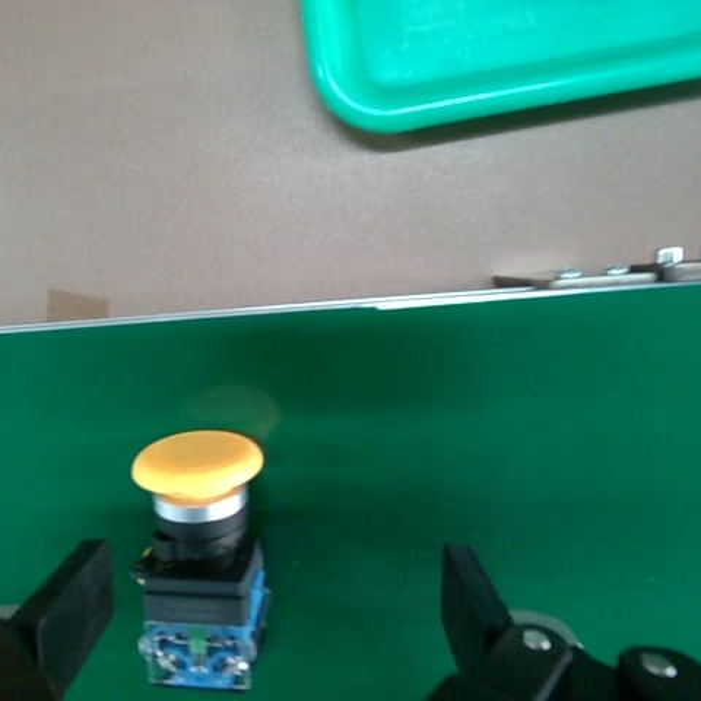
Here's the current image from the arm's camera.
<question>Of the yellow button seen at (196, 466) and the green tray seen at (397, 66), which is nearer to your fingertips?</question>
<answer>yellow button</answer>
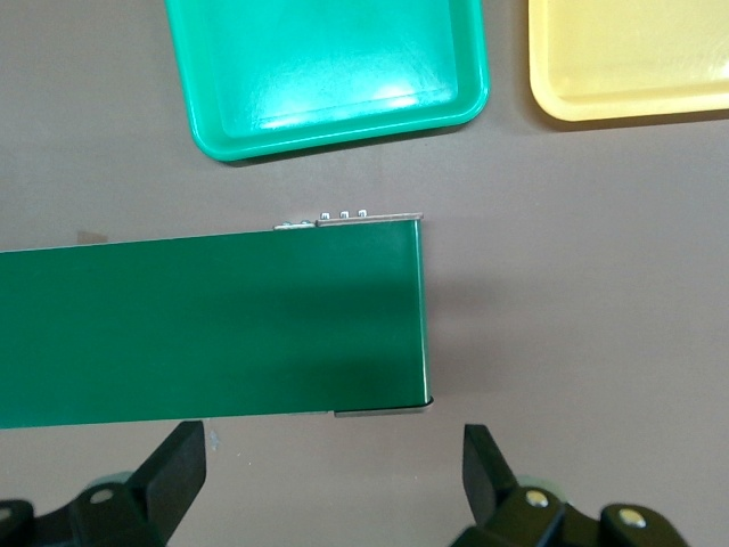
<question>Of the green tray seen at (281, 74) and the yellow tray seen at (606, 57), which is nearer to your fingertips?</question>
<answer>green tray</answer>
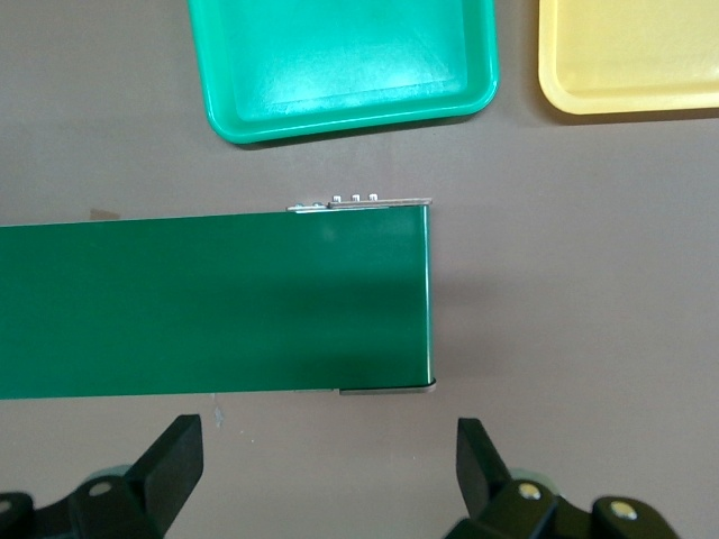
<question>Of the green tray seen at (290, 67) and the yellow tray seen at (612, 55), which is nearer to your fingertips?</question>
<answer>green tray</answer>
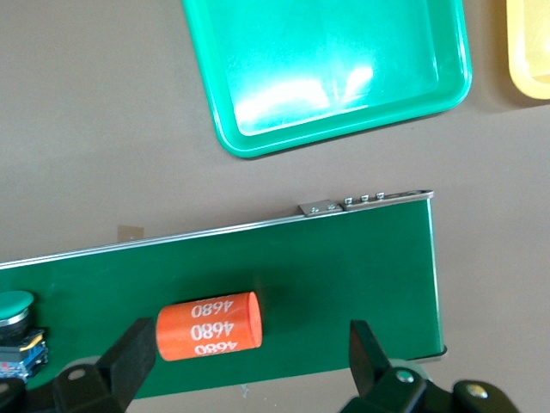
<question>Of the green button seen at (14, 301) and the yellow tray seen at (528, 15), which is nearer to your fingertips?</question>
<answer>green button</answer>
